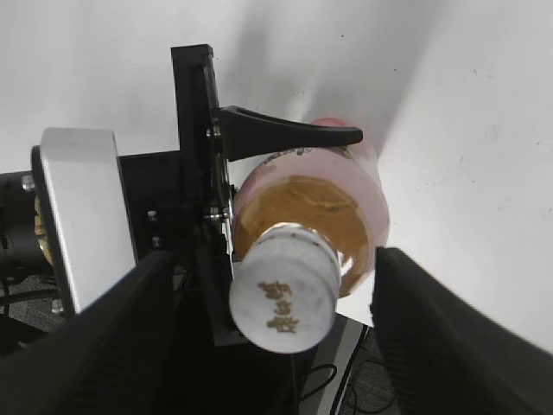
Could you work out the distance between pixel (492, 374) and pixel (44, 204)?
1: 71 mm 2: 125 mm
2: 125 mm
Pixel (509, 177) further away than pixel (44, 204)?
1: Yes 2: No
1: Yes
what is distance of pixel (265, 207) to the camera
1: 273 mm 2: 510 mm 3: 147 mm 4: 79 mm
3: 147 mm
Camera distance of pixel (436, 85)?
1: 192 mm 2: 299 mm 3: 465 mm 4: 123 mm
2: 299 mm
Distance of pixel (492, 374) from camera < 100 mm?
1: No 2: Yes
2: Yes
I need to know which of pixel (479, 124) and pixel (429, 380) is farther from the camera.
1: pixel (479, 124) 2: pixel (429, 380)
1: pixel (479, 124)
